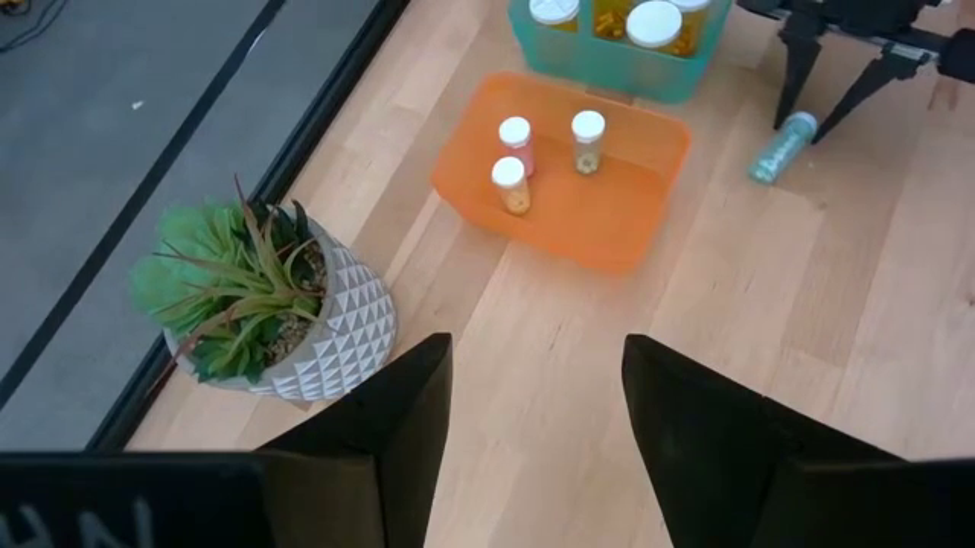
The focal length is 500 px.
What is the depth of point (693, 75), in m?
0.418
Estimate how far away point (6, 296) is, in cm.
162.2
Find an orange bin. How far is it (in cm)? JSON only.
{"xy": [590, 221], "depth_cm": 44.5}
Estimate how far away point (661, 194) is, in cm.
44.0
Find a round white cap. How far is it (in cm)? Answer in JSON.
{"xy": [515, 128], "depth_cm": 41.5}
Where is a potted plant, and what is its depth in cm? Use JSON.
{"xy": [262, 297], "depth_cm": 29.7}
